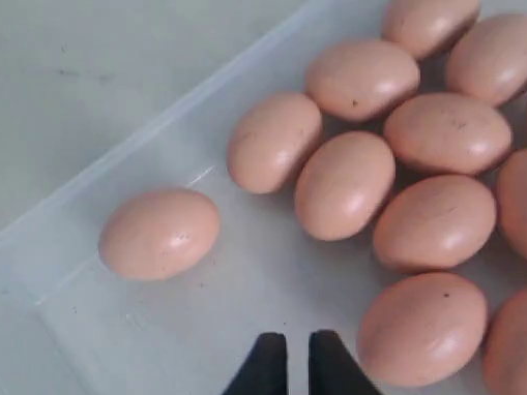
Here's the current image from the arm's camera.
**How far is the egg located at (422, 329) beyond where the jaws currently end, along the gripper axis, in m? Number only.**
0.072

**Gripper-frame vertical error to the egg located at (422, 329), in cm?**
down 3.3

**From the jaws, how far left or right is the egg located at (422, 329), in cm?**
right 5.1

